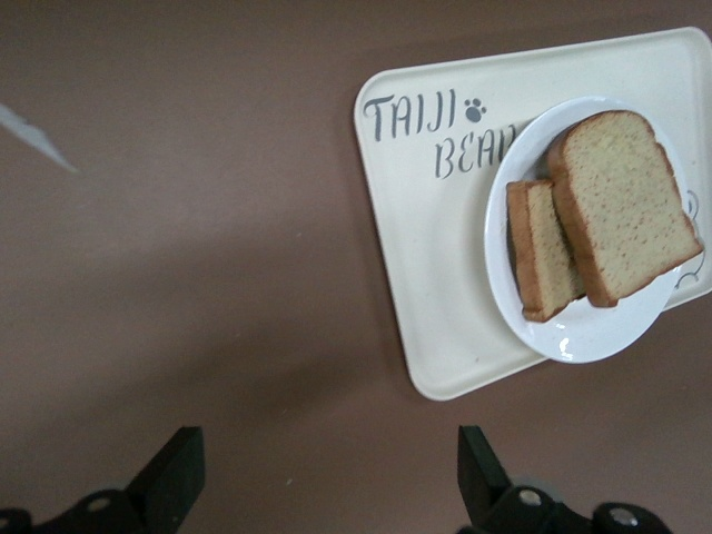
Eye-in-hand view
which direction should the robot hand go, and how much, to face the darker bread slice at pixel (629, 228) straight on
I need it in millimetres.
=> 223 mm to the right / 81 mm up
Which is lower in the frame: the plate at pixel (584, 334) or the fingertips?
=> the fingertips
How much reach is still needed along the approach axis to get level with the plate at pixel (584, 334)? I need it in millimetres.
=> 231 mm
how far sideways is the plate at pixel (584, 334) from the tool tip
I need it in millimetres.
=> 217 mm to the right
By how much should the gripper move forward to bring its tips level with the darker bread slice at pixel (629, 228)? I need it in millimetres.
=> 182 mm
